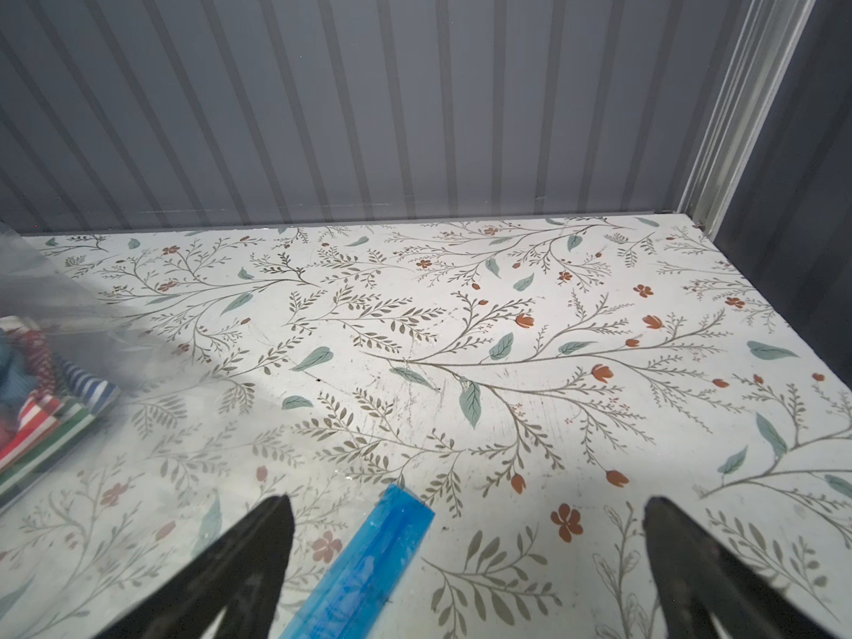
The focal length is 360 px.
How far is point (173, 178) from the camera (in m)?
0.449
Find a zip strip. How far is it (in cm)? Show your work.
Pixel: (374, 559)
Edges: (336, 560), (389, 597)
Apparent span = √((389 − 336)² + (597 − 560)²) = 65 px
Physical span ≈ 3.2 cm
Depth = focal length × physical span ÷ apparent span = 360 × 3.2 ÷ 65 = 17.7 cm
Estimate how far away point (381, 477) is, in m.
0.211
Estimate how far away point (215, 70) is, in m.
0.378
